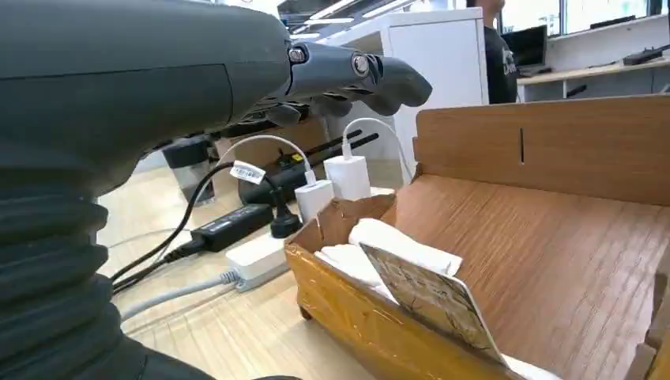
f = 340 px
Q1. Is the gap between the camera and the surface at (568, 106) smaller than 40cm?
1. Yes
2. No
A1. 1

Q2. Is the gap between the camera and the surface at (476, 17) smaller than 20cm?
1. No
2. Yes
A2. 1

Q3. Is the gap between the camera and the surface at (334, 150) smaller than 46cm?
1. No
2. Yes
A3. 1

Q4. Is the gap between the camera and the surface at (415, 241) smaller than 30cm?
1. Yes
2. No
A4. 1

